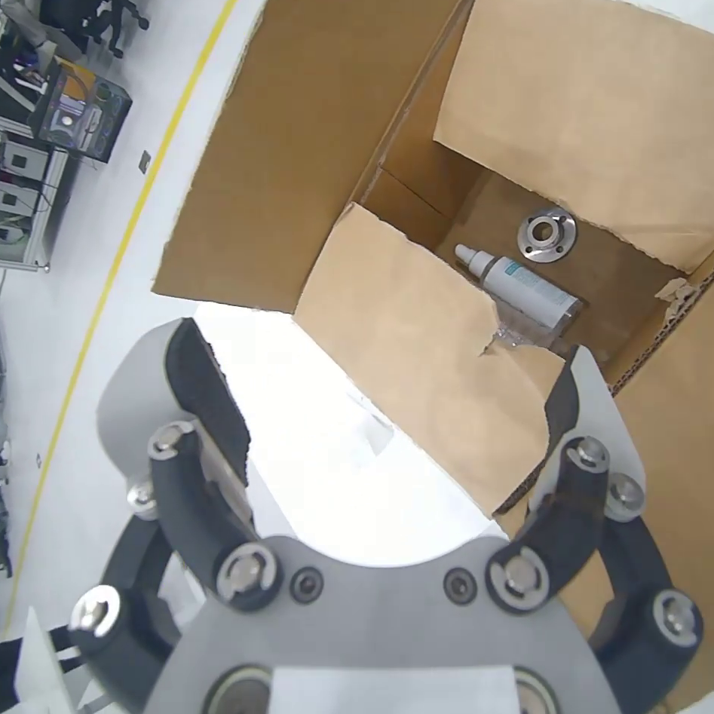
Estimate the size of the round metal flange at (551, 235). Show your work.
True size ≈ 5.8 cm
Opposite edges: (518, 246), (576, 227)
Size in pixels = √((576 - 518)² + (246 - 227)²) = 61 px
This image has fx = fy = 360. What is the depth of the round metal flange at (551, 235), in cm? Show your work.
Distance from the camera = focal length × true size / size in pixels = 360 × 5.8 / 61 = 34.2 cm
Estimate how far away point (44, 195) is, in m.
2.585
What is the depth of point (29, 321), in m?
3.157
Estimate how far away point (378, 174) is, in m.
0.303
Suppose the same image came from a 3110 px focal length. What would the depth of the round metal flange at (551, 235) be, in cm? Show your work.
Distance from the camera = focal length × true size / size in pixels = 3110 × 5.8 / 61 = 295.7 cm
